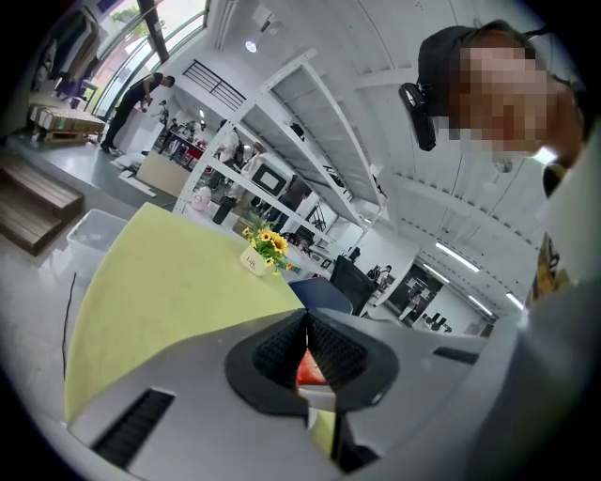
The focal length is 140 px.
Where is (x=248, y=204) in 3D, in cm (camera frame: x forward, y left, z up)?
(205.7, 84.7, 57.9)

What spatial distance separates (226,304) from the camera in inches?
12.41

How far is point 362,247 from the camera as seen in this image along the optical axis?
200.99 inches

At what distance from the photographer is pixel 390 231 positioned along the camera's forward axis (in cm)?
470.1

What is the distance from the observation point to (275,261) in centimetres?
51.7

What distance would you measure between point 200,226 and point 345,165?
5.405 ft

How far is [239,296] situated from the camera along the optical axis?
0.373 metres

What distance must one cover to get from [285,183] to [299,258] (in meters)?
0.853

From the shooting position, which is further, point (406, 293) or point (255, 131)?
point (406, 293)

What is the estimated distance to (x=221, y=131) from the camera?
559mm

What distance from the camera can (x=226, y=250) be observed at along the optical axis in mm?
532

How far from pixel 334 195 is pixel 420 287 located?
592.1 cm

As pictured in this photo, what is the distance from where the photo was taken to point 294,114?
115.4 centimetres

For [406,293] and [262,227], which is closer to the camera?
[262,227]

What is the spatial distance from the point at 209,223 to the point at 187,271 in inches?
25.49

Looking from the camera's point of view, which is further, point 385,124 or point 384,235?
point 384,235

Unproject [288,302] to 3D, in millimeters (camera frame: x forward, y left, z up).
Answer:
(500, 55, -227)
